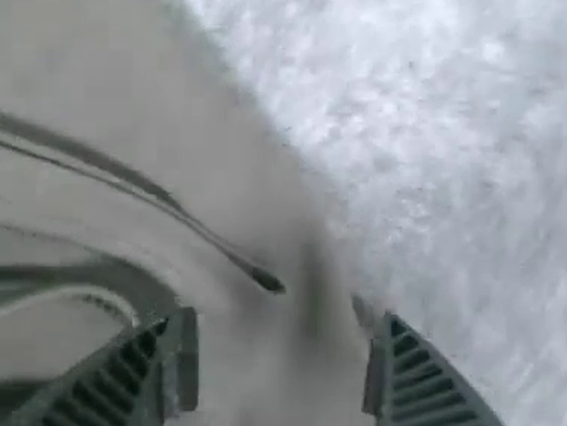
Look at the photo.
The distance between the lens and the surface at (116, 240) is 15.7 cm.
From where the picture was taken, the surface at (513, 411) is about 21.1 cm away.
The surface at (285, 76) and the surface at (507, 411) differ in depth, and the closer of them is the surface at (285, 76).
